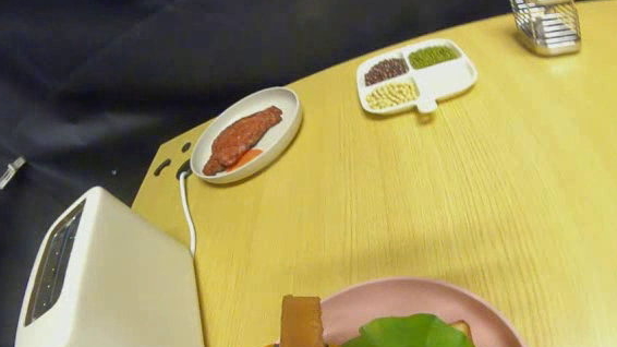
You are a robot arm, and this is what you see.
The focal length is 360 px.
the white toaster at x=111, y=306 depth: 23 cm.
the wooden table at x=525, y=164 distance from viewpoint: 29 cm.
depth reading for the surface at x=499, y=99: 37 cm.
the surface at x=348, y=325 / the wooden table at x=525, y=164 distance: 23 cm.
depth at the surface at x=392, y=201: 34 cm.
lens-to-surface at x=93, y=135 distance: 77 cm.
